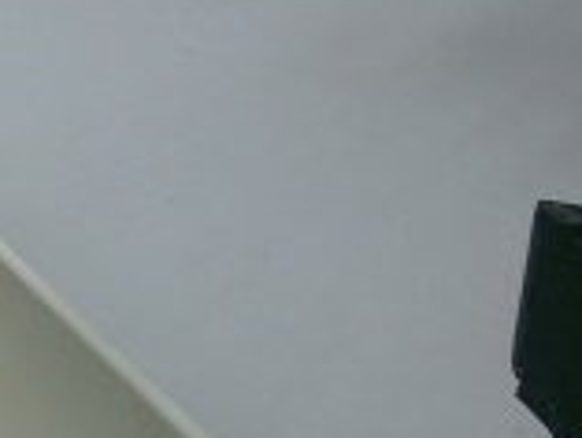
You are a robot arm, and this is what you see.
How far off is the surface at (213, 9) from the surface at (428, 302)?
I get 8.4 in.
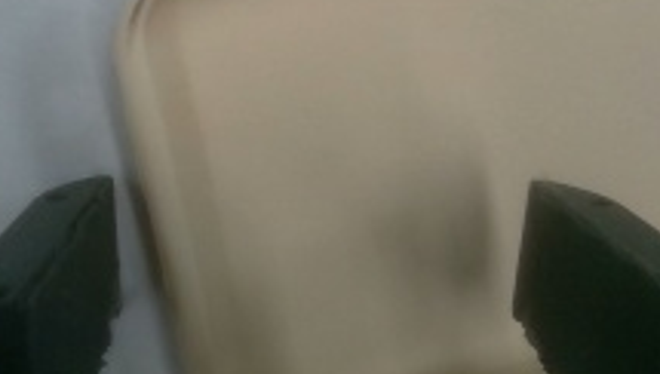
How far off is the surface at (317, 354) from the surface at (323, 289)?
I get 0.4 in.
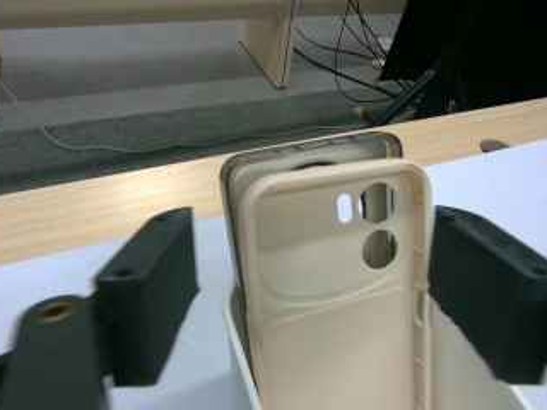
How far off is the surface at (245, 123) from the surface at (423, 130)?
I get 45.8 in.
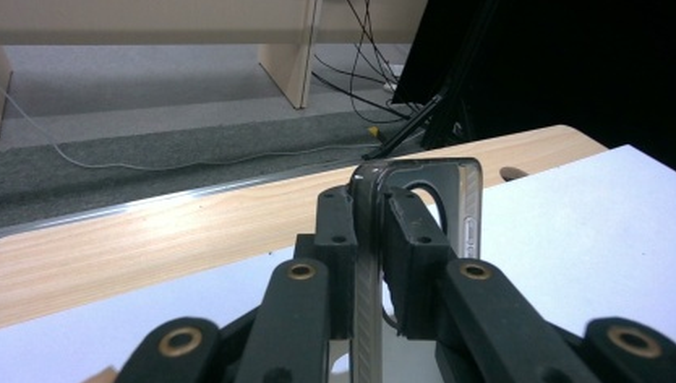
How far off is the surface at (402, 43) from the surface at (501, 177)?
I get 57.9 in.
